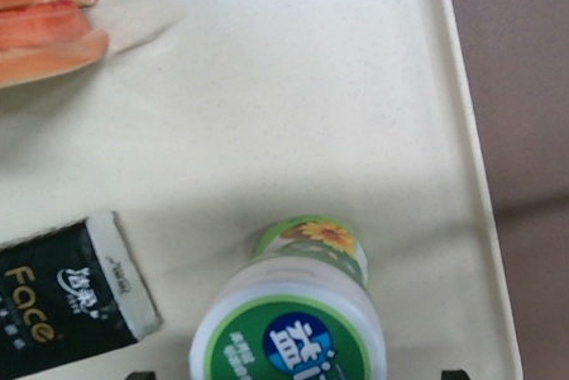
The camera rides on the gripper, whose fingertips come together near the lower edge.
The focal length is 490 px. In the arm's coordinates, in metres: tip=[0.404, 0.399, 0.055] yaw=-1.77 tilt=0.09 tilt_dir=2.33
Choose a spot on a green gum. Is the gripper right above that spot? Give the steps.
Green gum: at (288, 362)
Spot straight below the gripper: (303, 376)
Gap right in the image ≈ -0.001 m
Gap up in the image ≈ 0.016 m
Image right, in the arm's axes = (cos(yaw), sin(yaw)) = (cos(-1.77), sin(-1.77)) = (-0.198, -0.980)
Image up, in the arm's axes = (-sin(yaw), cos(yaw)) = (0.980, -0.198)
Move = gap right · image right + gap up · image up = -0.001 · (-0.198, -0.980) + 0.016 · (0.980, -0.198) = (0.016, -0.002) m
New position = tip + move = (0.404, 0.399) + (0.016, -0.002) = (0.420, 0.397) m
Length of the move = √(0.016² + (-0.002)²) = 0.016 m
Lined up (within 0.02 m)? 0.016 < 0.02, so yes
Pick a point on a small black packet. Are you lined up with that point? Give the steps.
Small black packet: at (41, 314)
Spot straight below the gripper: (303, 376)
Gap right in the image ≈ -0.107 m
Gap up in the image ≈ 0.007 m
Image right, in the arm's axes = (cos(yaw), sin(yaw)) = (cos(-1.77), sin(-1.77)) = (-0.198, -0.980)
Image up, in the arm's axes = (-sin(yaw), cos(yaw)) = (0.980, -0.198)
Move = gap right · image right + gap up · image up = -0.107 · (-0.198, -0.980) + 0.007 · (0.980, -0.198) = (0.028, 0.103) m
New position = tip + move = (0.404, 0.399) + (0.028, 0.103) = (0.432, 0.502) m
Length of the move = √(0.028² + 0.103²) = 0.107 m
Lined up (within 0.02 m)? 0.107 ≥ 0.02, so no
